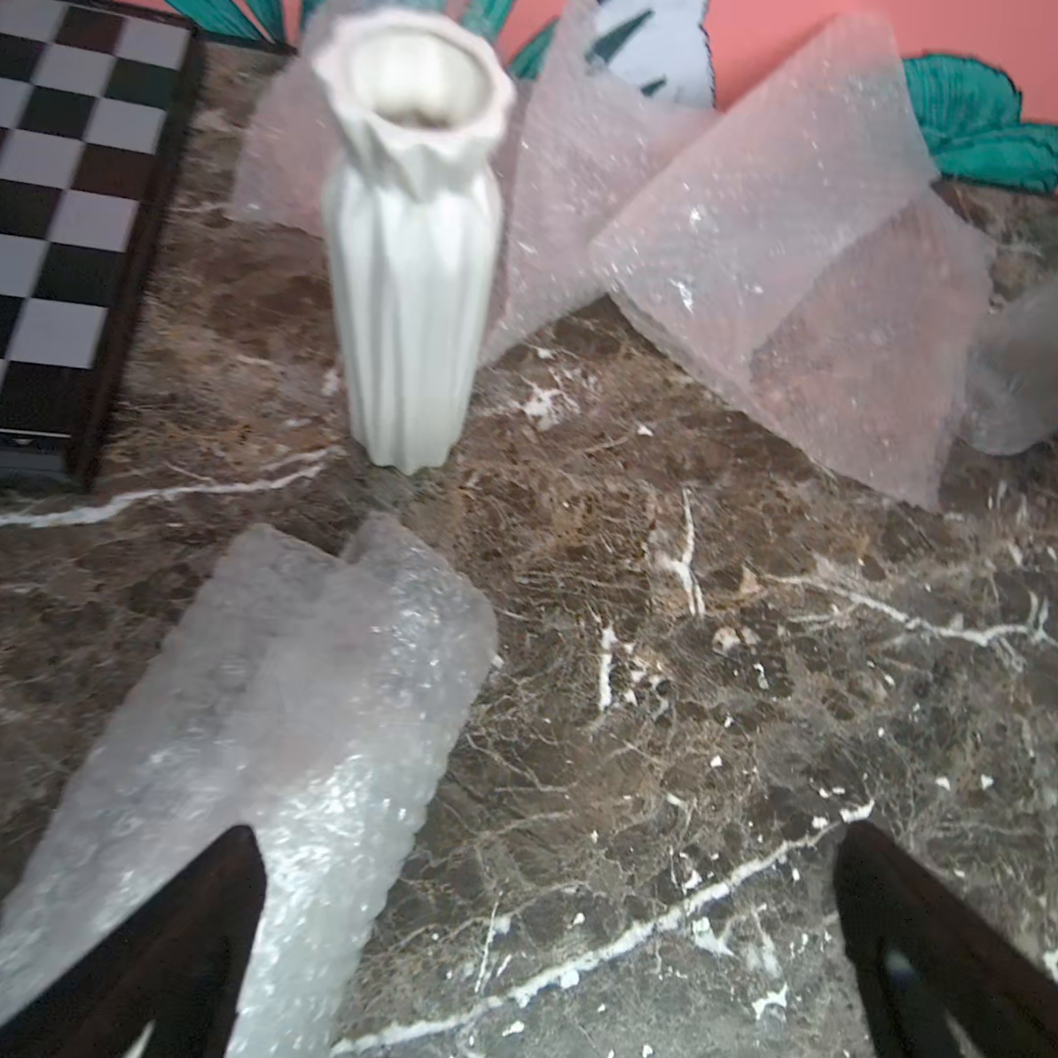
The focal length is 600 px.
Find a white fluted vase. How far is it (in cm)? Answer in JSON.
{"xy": [416, 82], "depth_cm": 17.8}
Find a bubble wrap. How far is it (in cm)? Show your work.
Location: (292, 715)
Opposite edges: (90, 753), (379, 910)
Size in pixels = √((379 - 90)² + (910 - 753)²) = 329 px
Real size ≈ 10.3 cm
Depth = focal length · real size / size in pixels = 600 · 10.3 / 329 = 18.8 cm
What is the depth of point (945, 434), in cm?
41.2
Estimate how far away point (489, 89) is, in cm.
17.3
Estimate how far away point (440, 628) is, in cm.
21.7
